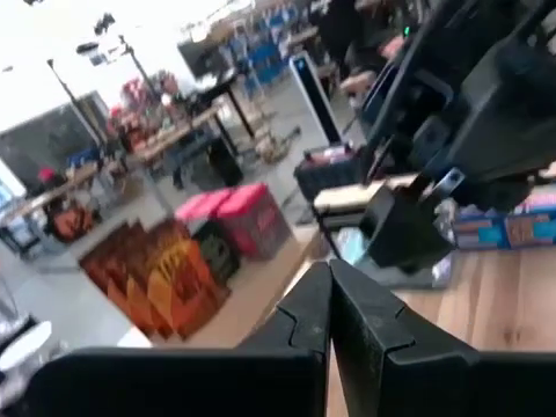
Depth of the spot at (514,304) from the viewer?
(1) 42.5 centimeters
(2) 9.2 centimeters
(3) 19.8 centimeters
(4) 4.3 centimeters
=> 1
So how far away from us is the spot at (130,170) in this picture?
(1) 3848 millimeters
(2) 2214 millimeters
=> 1
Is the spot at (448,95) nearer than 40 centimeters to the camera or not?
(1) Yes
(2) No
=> 1
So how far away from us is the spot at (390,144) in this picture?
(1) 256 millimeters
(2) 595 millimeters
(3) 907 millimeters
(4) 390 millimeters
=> 1
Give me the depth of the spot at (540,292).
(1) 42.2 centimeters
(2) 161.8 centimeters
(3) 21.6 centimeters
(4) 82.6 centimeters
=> 1
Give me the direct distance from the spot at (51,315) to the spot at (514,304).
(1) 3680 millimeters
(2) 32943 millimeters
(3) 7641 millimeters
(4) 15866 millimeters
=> 1
